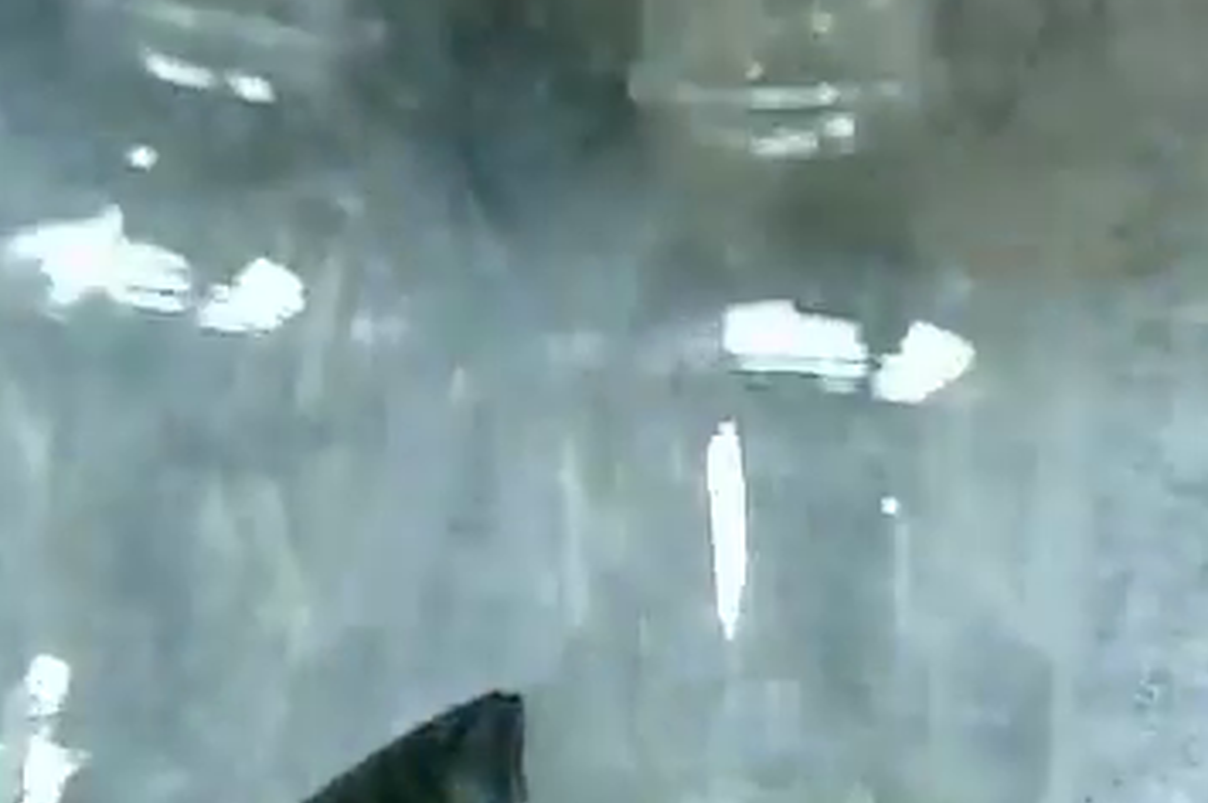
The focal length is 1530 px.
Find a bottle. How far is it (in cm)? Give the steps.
Pixel: (797, 719)
Opposite edges: (560, 556), (1080, 583)
Apparent size = √((1080 − 560)² + (583 − 556)²) = 521 px
Physical size ≈ 4.6 cm
Depth = focal length × physical size / apparent size = 1530 × 4.6 / 521 = 13.5 cm
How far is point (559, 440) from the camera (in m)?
0.129
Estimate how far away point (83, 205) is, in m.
0.119
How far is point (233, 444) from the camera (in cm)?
12.9
